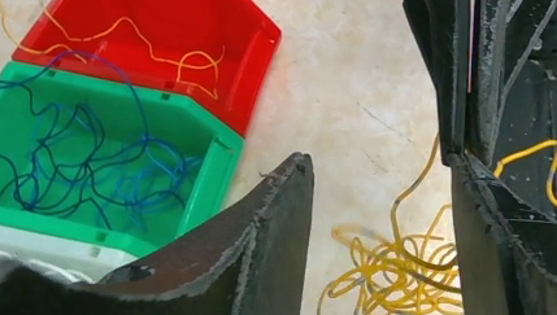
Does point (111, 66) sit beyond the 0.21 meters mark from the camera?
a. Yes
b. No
a. Yes
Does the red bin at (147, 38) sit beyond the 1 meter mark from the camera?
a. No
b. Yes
a. No
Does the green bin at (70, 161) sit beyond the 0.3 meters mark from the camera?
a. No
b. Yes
b. Yes
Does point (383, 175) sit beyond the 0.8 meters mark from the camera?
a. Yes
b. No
b. No
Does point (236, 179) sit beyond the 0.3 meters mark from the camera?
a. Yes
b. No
a. Yes
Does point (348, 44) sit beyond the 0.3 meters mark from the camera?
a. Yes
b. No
a. Yes
